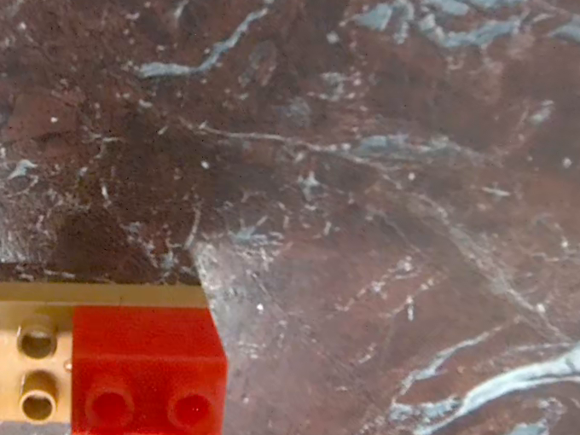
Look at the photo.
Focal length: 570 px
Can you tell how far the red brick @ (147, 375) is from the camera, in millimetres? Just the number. 116
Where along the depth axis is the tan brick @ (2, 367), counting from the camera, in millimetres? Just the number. 126
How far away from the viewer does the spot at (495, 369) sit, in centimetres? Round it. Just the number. 18
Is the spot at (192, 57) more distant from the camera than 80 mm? yes
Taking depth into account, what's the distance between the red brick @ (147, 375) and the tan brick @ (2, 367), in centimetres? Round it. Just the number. 4
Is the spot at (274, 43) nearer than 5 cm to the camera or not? no
